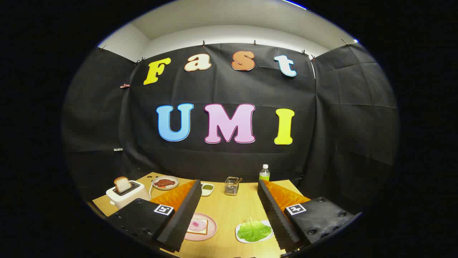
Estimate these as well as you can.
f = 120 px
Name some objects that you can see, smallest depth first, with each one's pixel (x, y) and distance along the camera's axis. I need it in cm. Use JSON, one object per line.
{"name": "plastic bottle", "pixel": [264, 174], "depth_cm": 61.1}
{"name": "metal wire basket", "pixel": [232, 183], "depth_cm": 63.1}
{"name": "brown meat steak", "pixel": [161, 182], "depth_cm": 67.2}
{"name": "colorful foam letter", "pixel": [284, 63], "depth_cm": 81.5}
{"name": "colorful foam letter", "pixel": [243, 60], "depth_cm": 81.9}
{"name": "colorful foam letter", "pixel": [200, 61], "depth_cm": 82.3}
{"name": "colorful foam letter", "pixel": [157, 67], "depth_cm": 83.0}
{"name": "colorful foam letter", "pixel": [285, 115], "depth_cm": 83.3}
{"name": "colorful foam letter", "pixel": [241, 119], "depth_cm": 83.5}
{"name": "colorful foam letter", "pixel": [164, 111], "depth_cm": 84.7}

